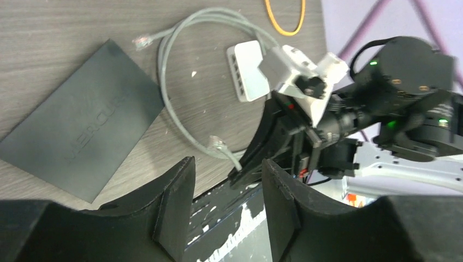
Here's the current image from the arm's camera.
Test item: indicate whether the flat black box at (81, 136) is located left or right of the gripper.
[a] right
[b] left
[b]
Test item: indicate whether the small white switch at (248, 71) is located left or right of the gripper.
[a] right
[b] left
[a]
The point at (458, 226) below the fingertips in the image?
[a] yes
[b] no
[a]
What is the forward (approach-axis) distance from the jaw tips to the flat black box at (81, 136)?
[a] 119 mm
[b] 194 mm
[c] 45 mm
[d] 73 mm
[d]
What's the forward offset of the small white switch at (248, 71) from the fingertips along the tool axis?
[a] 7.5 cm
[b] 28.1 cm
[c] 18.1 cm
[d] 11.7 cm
[b]
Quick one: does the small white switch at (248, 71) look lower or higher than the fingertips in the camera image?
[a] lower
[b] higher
[b]
